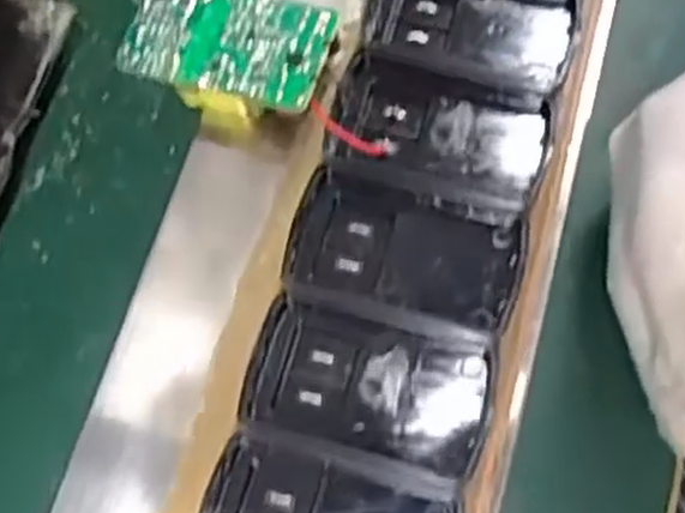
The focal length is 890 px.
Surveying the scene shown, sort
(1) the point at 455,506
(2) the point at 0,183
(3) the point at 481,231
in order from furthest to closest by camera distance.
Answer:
(2) the point at 0,183 > (3) the point at 481,231 > (1) the point at 455,506

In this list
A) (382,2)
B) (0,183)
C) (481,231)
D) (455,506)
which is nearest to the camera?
(455,506)

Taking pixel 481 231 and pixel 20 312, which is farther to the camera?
pixel 20 312

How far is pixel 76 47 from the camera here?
36.7cm

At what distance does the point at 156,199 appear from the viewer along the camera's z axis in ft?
1.13

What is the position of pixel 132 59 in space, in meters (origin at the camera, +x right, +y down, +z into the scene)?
(-0.065, -0.061, 0.281)

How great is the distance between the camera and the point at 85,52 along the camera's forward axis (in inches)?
14.40

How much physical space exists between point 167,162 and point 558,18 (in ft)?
0.51

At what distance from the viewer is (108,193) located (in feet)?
1.14

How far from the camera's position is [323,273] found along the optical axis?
0.28 meters

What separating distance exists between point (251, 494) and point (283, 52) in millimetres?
133

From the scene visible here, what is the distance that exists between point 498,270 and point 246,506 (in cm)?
10.1

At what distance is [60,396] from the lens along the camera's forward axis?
32.4 centimetres

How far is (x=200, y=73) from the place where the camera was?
276mm

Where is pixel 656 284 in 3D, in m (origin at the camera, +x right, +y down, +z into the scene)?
(0.091, 0.008, 0.251)

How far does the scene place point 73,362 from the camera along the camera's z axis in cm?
32.8

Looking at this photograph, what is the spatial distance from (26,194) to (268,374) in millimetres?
144

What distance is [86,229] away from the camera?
1.125 feet

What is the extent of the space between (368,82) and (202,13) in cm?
5.7

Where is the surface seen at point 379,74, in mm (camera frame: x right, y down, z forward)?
(12, -59, 290)

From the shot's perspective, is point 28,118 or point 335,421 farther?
point 28,118

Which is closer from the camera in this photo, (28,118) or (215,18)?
(215,18)
